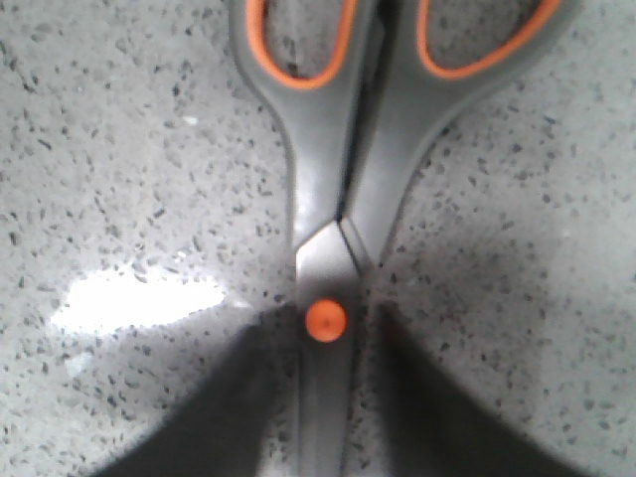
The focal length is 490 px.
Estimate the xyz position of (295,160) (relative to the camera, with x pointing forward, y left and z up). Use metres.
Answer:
(0.115, 0.005, 0.016)

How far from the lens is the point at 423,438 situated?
0.233ft

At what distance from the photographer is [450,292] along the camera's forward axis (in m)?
0.125

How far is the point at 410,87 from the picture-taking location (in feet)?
0.367

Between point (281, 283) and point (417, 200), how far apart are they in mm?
41

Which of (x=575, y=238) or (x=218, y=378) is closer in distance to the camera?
(x=218, y=378)

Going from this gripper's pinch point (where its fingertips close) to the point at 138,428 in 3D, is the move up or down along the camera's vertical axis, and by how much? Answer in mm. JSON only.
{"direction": "down", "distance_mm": 20}

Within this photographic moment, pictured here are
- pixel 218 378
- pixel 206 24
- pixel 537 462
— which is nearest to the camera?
pixel 537 462

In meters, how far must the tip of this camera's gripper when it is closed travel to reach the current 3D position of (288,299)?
0.019

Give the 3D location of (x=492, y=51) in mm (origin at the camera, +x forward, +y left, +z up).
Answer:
(120, -43, 43)

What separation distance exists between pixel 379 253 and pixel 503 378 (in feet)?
0.156

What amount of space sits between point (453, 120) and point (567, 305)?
55 millimetres

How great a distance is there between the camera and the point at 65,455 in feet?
0.416

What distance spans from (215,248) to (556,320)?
0.292ft

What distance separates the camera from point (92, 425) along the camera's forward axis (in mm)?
126

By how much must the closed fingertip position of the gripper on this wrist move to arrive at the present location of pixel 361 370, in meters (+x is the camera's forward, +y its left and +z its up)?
(0.010, -0.009, -0.005)

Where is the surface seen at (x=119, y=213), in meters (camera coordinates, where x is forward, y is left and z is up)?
(0.123, 0.049, 0.003)

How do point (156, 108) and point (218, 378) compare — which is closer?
point (218, 378)

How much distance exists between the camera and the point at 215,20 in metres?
0.119

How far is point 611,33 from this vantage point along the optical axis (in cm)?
12.1

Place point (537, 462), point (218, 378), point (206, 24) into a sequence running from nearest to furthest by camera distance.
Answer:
1. point (537, 462)
2. point (218, 378)
3. point (206, 24)

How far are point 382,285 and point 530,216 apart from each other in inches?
1.62

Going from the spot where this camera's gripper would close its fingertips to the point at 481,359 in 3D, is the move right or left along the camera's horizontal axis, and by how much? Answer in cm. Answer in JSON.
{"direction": "right", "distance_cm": 4.0}

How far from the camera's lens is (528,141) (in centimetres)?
12.3

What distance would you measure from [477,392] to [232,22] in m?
0.109

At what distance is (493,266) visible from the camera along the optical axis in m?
0.125
